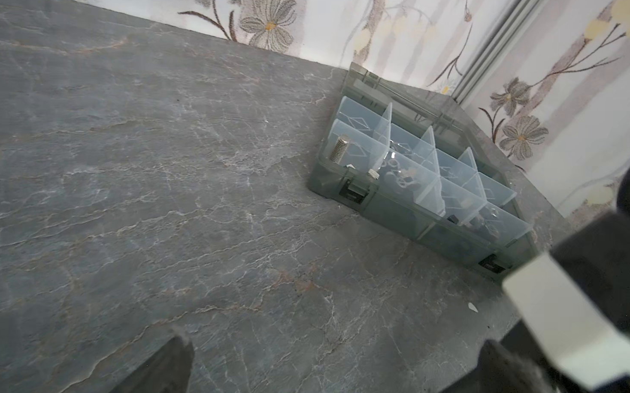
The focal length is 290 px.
How far away from the viewer does pixel column 237, row 274 sit? Measure in centimeters. Return JSON. -> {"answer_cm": 23.3}
Looking at this photo, what's the depth of pixel column 28, row 240? Measure in centimeters. Return JSON. -> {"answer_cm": 19.6}
need distance pixel column 438, row 227 to pixel column 365, row 239
Measure in centimeters. Return JSON. -> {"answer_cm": 8.2}
